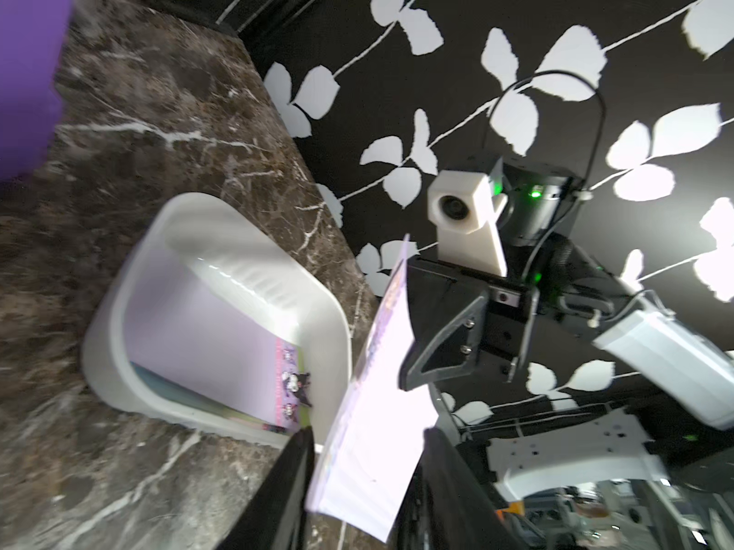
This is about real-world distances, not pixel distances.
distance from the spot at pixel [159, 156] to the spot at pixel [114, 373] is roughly 226 millimetres
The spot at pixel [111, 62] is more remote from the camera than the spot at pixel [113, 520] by 97 millimetres.
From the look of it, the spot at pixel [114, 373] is 167 millimetres from the camera.
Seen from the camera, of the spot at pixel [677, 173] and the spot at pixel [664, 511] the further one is the spot at pixel [664, 511].
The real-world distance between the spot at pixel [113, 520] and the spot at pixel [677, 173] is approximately 827 millimetres.
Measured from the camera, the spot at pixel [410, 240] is 695 millimetres away.
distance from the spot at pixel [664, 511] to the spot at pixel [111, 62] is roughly 1119 millimetres
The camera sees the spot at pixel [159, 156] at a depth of 307 millimetres.
